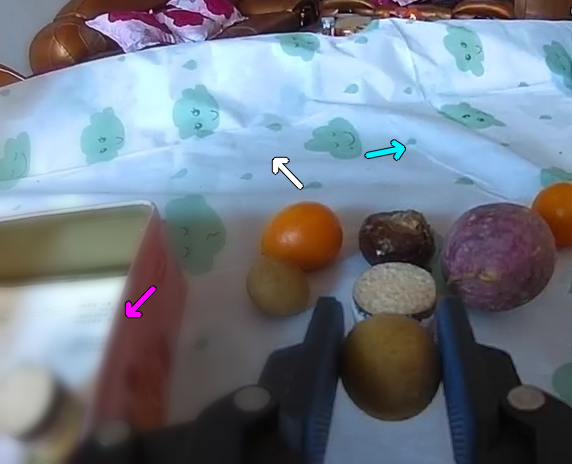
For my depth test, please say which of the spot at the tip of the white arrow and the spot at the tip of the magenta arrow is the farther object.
the spot at the tip of the white arrow
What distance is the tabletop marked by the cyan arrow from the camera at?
33.3 cm
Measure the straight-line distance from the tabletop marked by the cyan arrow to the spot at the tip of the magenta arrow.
24.4 cm
